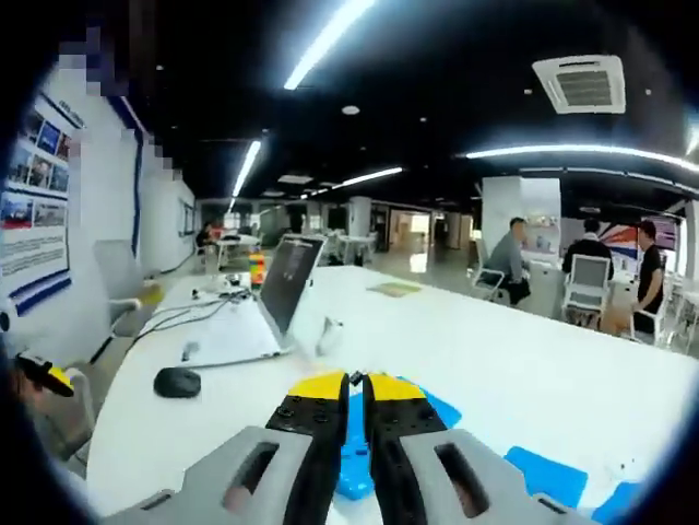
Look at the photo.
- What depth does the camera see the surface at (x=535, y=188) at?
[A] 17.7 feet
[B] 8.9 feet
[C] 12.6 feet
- B
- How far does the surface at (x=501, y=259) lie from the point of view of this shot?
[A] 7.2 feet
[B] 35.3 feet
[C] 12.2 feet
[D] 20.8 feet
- A
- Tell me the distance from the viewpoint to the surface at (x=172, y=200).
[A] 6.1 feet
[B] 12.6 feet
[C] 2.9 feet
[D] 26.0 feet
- B
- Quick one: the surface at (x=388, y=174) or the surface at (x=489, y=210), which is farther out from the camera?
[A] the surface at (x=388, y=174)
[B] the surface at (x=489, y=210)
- A
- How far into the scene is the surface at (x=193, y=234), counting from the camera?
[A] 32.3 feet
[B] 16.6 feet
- B
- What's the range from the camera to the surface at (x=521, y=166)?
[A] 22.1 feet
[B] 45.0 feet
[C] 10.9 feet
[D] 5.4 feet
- C
